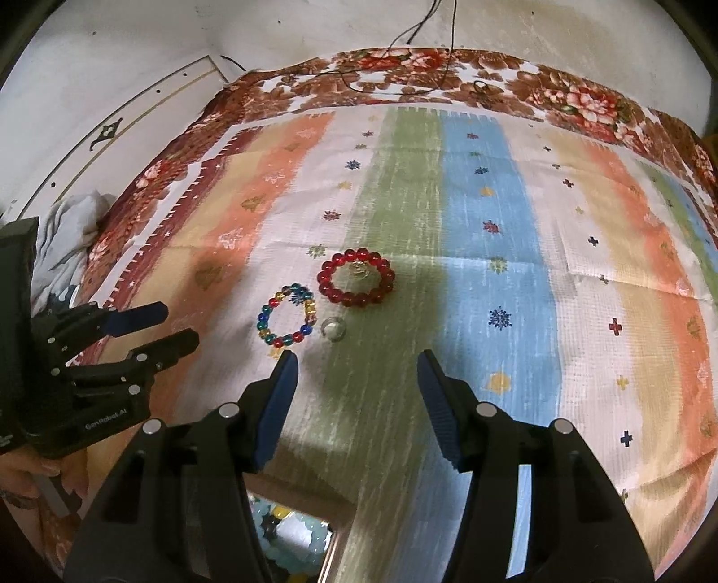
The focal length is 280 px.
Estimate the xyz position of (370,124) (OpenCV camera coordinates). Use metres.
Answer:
(0.022, -0.315, 0.457)

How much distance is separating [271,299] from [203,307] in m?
0.090

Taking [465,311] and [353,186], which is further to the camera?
[353,186]

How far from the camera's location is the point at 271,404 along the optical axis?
3.35 inches

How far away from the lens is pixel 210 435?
0.063m

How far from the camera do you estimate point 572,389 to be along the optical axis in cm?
17.2

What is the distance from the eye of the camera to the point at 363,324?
24.2 cm

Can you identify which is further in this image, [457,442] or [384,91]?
[384,91]

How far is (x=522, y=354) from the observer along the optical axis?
0.201 m

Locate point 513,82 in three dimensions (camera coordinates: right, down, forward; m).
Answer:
(0.432, -0.582, 0.512)

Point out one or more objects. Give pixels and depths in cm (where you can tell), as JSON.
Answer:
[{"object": "floral blanket", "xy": [404, 67], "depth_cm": 61.9}, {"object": "red bead bracelet", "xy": [323, 278]}, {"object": "wooden box", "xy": [334, 538]}, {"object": "grey rag", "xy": [76, 224]}]

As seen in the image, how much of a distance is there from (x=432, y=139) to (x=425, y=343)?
35.4 centimetres

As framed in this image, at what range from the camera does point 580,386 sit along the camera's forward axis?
0.171 metres

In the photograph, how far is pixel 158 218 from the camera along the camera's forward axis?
0.418 meters

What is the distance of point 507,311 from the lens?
225 millimetres

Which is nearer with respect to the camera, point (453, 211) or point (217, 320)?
point (217, 320)

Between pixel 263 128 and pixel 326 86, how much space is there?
0.243 metres

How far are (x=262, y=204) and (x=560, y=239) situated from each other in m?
0.393
